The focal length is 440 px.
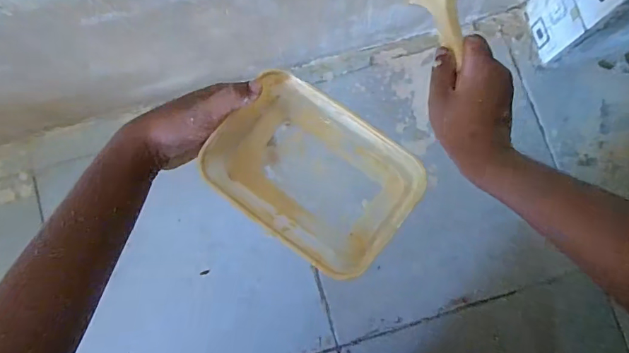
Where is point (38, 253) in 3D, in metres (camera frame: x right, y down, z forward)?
(-0.213, 0.060, 0.336)

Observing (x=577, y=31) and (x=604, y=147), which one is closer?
(x=577, y=31)

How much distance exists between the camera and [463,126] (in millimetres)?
380

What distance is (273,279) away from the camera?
2.223ft

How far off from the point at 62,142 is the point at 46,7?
1.201 feet

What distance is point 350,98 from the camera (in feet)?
2.29

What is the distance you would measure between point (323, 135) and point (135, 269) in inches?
16.47

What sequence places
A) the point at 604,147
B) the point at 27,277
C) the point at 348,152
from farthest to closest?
1. the point at 604,147
2. the point at 348,152
3. the point at 27,277

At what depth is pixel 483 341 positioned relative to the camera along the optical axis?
2.092 ft

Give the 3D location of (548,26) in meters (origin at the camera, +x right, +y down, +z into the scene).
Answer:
(0.348, -0.223, 0.647)

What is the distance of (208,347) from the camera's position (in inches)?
26.34

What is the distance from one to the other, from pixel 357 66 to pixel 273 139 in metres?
0.34

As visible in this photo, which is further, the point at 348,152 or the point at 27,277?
the point at 348,152

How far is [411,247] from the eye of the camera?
2.197 feet

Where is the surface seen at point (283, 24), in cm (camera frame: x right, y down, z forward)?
(-4.0, -19.5, 55.7)

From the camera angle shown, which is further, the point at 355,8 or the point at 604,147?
the point at 604,147

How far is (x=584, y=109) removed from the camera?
0.67m

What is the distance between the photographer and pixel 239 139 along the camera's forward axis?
0.40 m

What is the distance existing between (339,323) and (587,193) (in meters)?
0.41

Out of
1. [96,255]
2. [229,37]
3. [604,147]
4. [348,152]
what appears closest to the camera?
[96,255]

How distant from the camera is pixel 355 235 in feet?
1.27

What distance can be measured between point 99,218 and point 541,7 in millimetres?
658

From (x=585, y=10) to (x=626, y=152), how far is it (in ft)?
0.79
